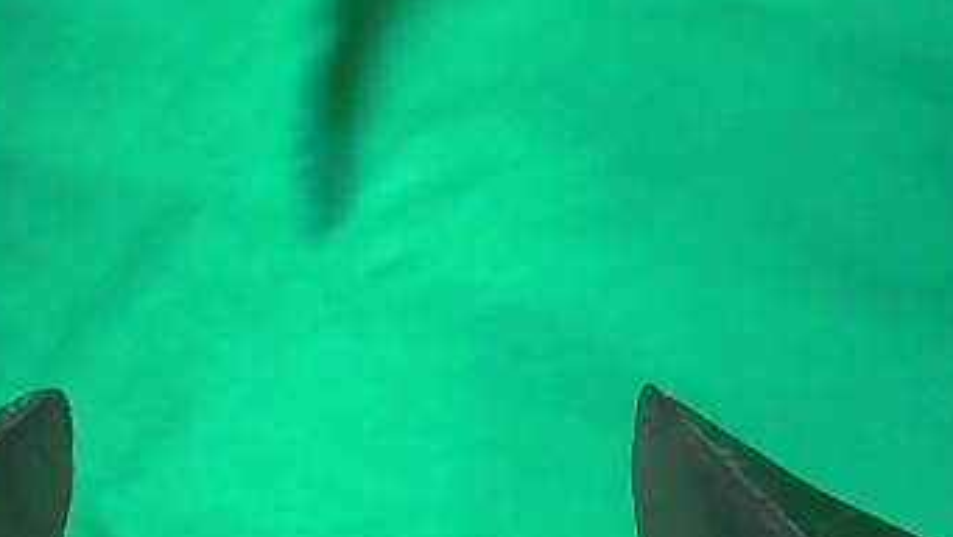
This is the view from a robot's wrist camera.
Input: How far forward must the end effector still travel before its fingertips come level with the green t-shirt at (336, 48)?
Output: 0.119 metres
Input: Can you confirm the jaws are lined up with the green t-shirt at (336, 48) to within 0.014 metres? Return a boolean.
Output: False
